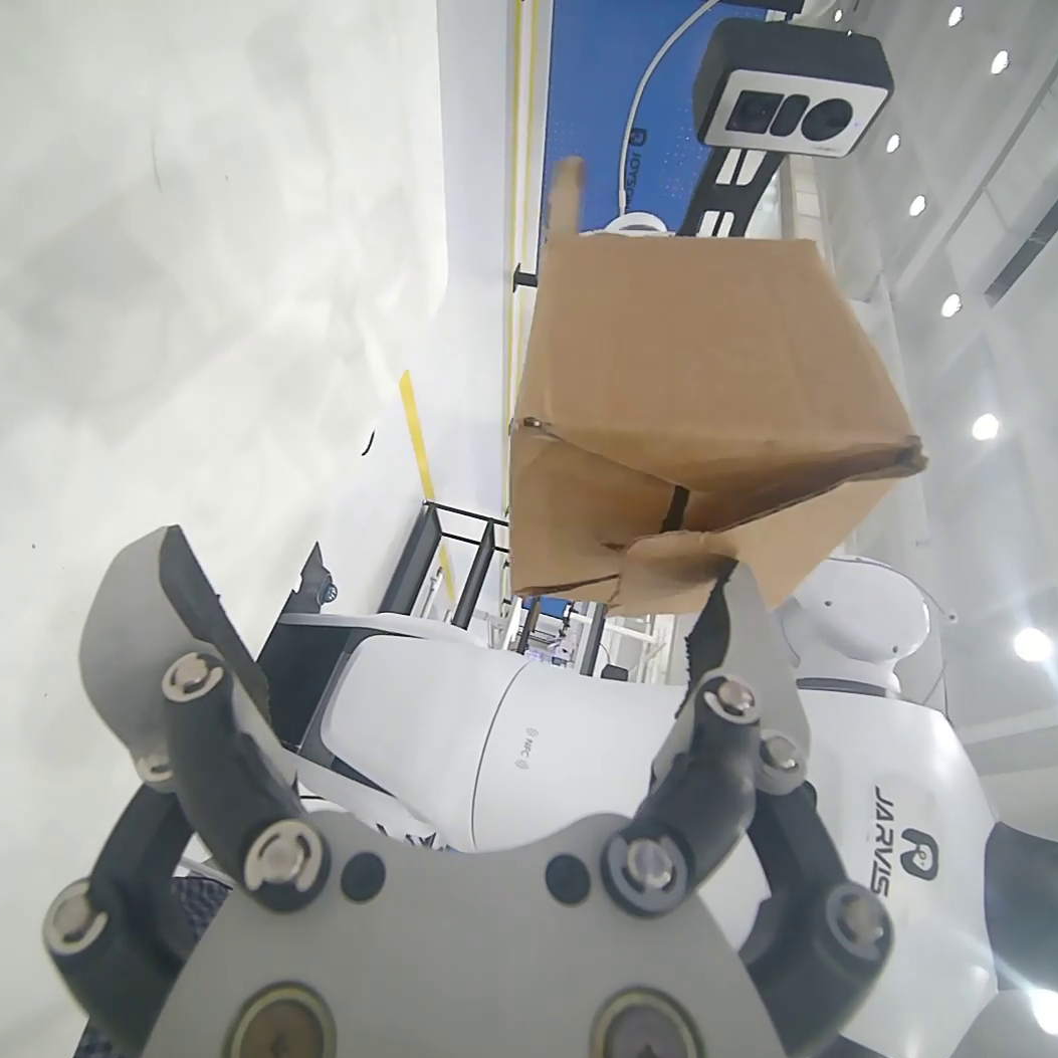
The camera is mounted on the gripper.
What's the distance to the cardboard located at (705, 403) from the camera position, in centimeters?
About 10.2 cm from the camera.

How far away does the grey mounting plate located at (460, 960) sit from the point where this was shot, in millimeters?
About 52 mm from the camera.

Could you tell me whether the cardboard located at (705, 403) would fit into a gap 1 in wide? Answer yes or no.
No.

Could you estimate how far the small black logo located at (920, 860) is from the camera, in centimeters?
Approximately 30.8 cm.

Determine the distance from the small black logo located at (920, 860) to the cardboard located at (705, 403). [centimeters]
I get 42.3 cm.

